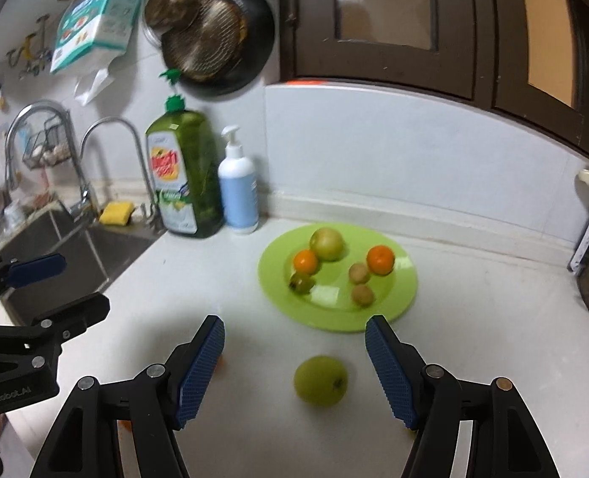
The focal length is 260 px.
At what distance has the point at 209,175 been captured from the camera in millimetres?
410

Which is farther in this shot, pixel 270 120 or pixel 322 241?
pixel 270 120

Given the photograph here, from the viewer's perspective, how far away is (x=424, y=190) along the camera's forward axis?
411 millimetres

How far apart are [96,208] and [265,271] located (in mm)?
559

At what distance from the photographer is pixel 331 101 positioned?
375 millimetres

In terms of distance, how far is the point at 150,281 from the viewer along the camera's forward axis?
0.356 metres

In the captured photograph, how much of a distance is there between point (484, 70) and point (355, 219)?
1.303 feet

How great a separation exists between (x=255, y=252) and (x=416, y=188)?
0.296 metres

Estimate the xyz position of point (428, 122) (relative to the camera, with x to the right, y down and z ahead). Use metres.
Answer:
(0.212, -0.187, 0.347)

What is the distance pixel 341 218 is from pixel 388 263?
6.13 inches

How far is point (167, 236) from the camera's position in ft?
1.518

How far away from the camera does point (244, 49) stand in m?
0.320

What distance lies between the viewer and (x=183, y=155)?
14.10 inches

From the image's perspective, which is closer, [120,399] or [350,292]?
[120,399]

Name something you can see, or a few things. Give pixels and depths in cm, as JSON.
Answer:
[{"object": "lime green plate", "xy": [397, 308], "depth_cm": 29.0}, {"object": "green apple", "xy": [326, 244], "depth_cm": 36.2}]

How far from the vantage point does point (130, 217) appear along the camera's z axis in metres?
0.551

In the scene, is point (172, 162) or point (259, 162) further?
point (259, 162)

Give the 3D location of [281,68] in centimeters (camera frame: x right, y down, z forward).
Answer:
(-2.5, -32.5, 41.9)
